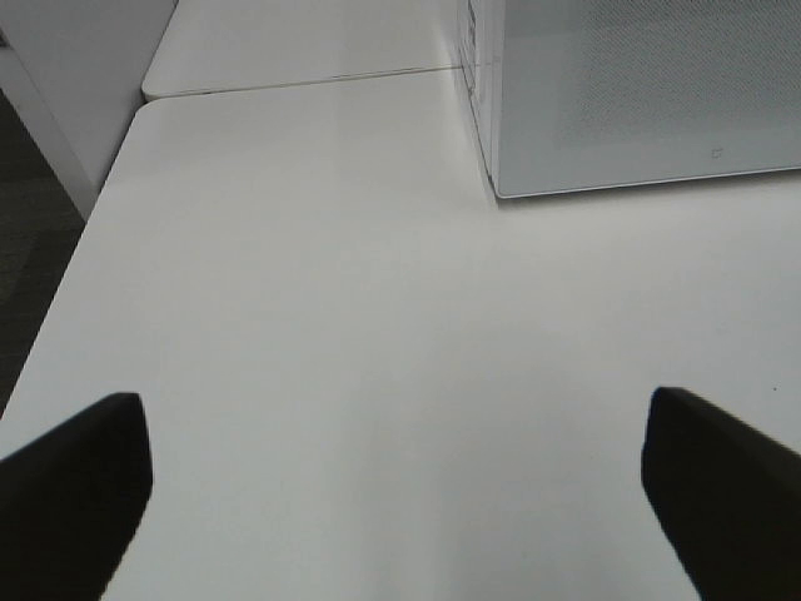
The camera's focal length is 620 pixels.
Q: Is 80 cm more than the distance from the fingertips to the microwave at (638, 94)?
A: Yes
